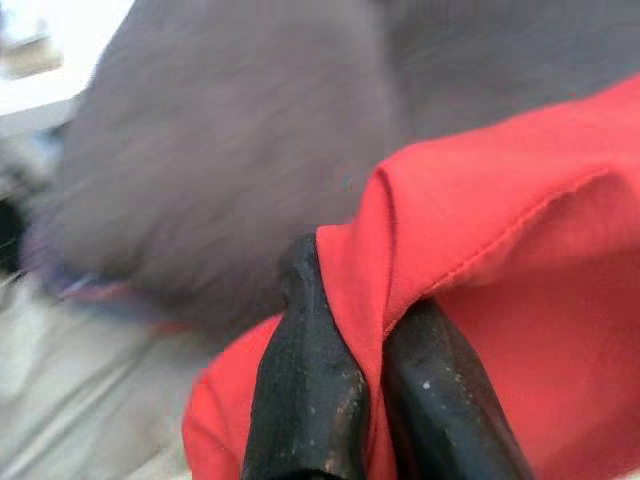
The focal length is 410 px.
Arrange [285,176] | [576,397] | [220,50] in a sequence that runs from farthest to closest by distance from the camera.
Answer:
[220,50], [285,176], [576,397]

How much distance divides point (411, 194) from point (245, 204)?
0.705ft

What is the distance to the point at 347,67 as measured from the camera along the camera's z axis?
12.57 inches

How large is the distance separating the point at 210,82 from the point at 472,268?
0.28 m

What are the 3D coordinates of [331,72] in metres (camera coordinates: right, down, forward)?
(0.007, -0.128, 0.311)

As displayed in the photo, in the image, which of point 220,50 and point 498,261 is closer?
point 498,261

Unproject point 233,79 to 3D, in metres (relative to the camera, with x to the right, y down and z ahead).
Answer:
(-0.066, -0.118, 0.300)

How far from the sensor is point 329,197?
0.902 ft

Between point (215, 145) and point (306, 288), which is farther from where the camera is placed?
point (215, 145)

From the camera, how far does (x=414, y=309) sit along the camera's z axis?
0.211ft

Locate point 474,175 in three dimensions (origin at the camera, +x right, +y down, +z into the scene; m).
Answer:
(0.026, -0.011, 0.069)

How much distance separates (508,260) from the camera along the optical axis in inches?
2.68

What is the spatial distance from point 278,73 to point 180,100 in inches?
2.93

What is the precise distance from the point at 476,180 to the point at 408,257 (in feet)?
0.06

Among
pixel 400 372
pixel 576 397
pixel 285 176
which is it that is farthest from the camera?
pixel 285 176

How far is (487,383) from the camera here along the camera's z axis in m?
0.06

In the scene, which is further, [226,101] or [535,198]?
[226,101]

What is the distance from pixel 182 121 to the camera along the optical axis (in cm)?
28.4

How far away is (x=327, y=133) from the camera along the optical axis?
0.28 metres

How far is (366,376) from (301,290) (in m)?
0.02

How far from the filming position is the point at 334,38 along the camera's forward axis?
33.5 cm

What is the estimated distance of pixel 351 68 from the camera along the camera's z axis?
1.050 feet
